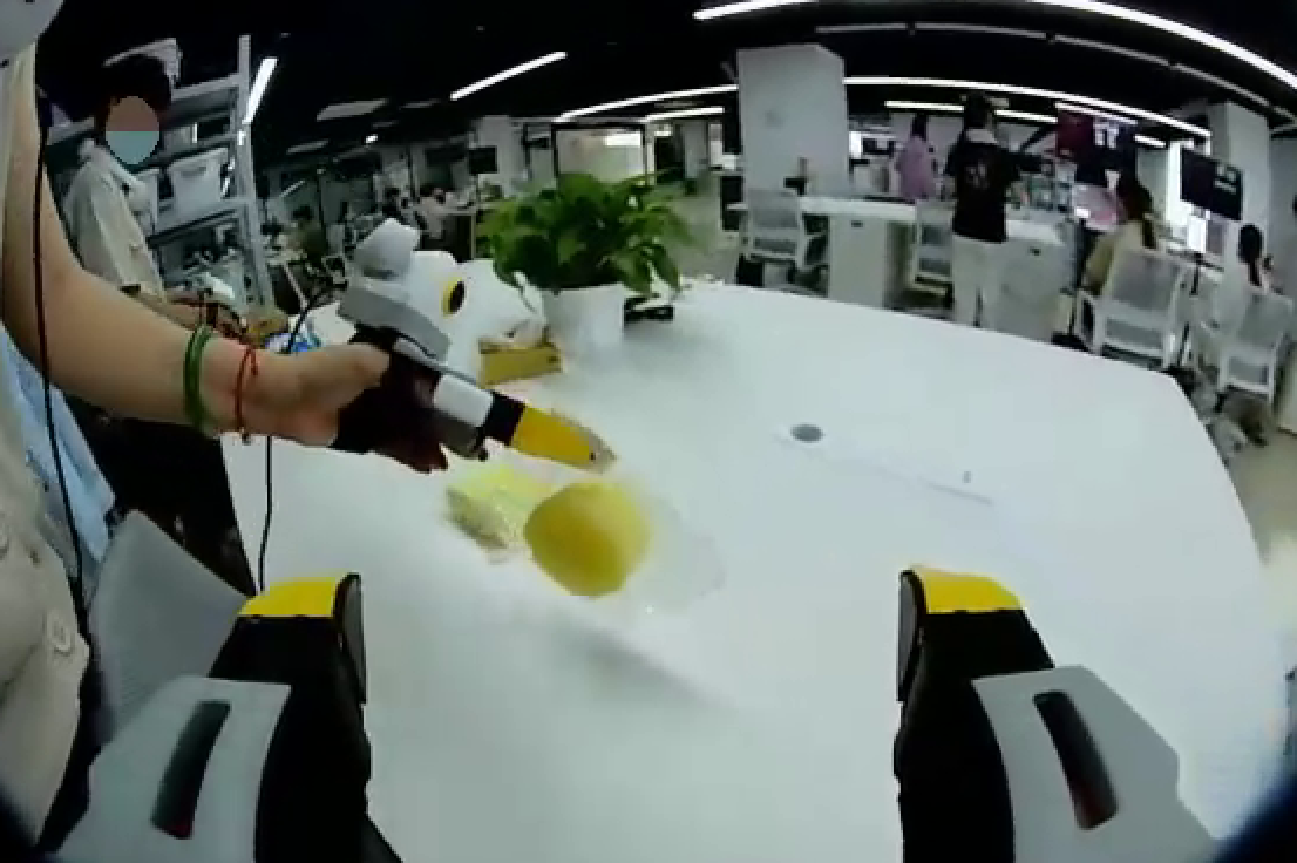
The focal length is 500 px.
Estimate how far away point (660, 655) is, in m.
0.325
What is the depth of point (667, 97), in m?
5.164
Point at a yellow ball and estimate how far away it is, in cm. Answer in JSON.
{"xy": [587, 533], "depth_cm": 28.3}
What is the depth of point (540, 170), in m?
5.579
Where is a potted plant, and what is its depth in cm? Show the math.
Position in the image: (582, 277)
Opposite edges: (541, 287), (654, 185)
Apparent size = sqrt((654 - 541)**2 + (287 - 185)**2) = 152 px
Physical size ~ 26.5 cm
Depth = focal length * physical size / apparent size = 500 * 26.5 / 152 = 87.2 cm
